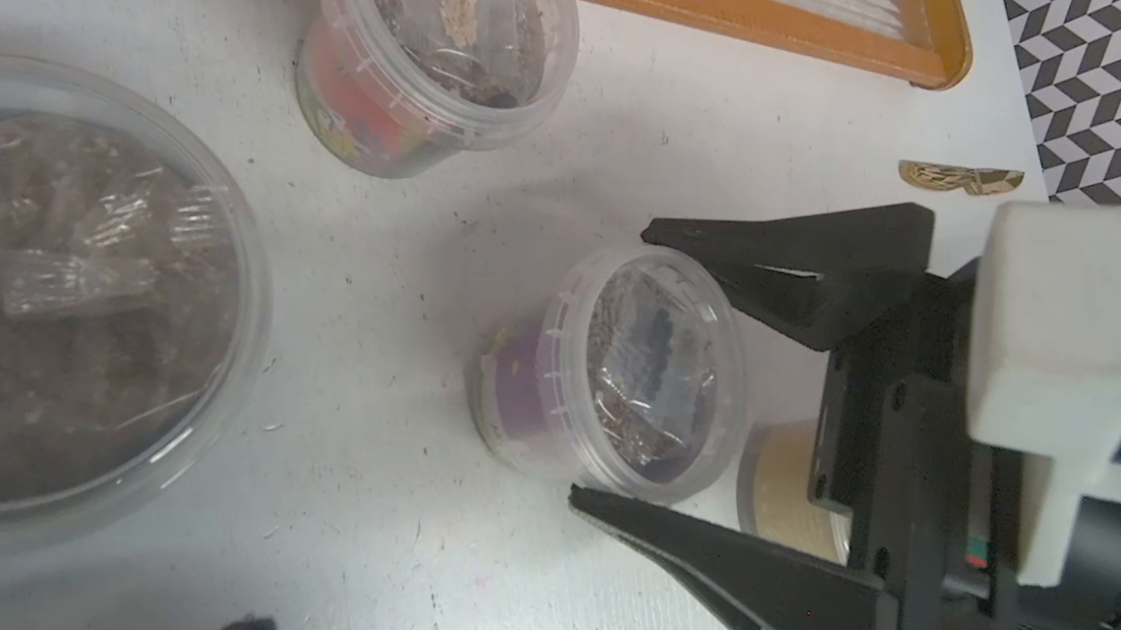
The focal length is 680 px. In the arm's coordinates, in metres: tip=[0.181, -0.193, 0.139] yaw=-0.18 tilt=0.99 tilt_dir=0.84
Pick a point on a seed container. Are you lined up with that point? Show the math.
Seed container: pixel (612, 373)
Spot straight below the gripper: (278, 557)
Gap right in the image ≈ 0.062 m
Gap up in the image ≈ 0.045 m
Image right, in the arm's axes = (cos(yaw), sin(yaw)) = (cos(-0.18), sin(-0.18)) = (0.984, -0.179)
Image up, in the arm's axes = (-sin(yaw), cos(yaw)) = (0.179, 0.984)
Move = gap right · image right + gap up · image up = 0.062 · (0.984, -0.179) + 0.045 · (0.179, 0.984) = (0.069, 0.033) m
Goal = tip + move = (0.181, -0.193) + (0.069, 0.033) = (0.250, -0.160) m
Length of the move = √(0.069² + 0.033²) = 0.076 m
Lined up (within 0.02 m)? 0.076 ≥ 0.02, so no
